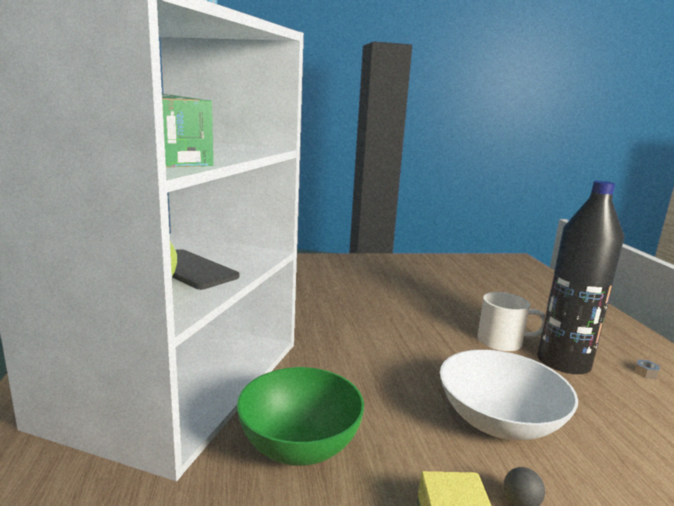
How far away from the viewer does the point at (x=0, y=403) sit (mm)?
=> 657
What depth does the camera see the bowl seen at (x=507, y=394) at (mm)?
=> 726
how far is it the phone seen at (x=201, y=271) to the bowl seen at (x=507, y=394)
I need it in mm.
=> 477
Depth to the ball seen at (x=524, y=487), please. I need it in mm.
=> 517
How far away from the viewer does the phone seen at (x=201, y=271) sit (mm)?
=> 663
